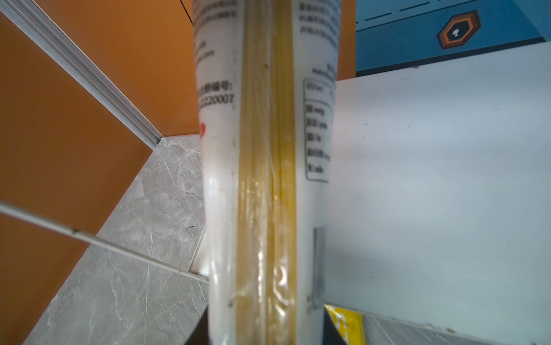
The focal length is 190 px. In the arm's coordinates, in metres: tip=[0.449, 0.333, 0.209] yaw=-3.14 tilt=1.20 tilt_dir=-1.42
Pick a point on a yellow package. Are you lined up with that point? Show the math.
Yellow package: pixel (347, 320)
Going straight down, the gripper lands at: (286, 290)
Error right in the picture ≈ 0.026 m
Error up in the picture ≈ -0.003 m
Picture right, in the arm's axes = (cos(yaw), sin(yaw)) = (cos(-3.14), sin(-3.14)) = (-1.000, -0.002)
Picture up, in the arm's axes = (-sin(yaw), cos(yaw)) = (0.002, -1.000)
Move = error right · picture right + error up · picture up = 0.026 · (-1.000, -0.002) + (-0.003) · (0.002, -1.000) = (-0.026, 0.003) m
Goal = tip + move = (0.449, 0.333) + (-0.026, 0.003) = (0.423, 0.336) m
Length of the move = √((-0.026)² + 0.003²) = 0.026 m
Lined up (within 0.02 m)? 0.026 ≥ 0.02, so no
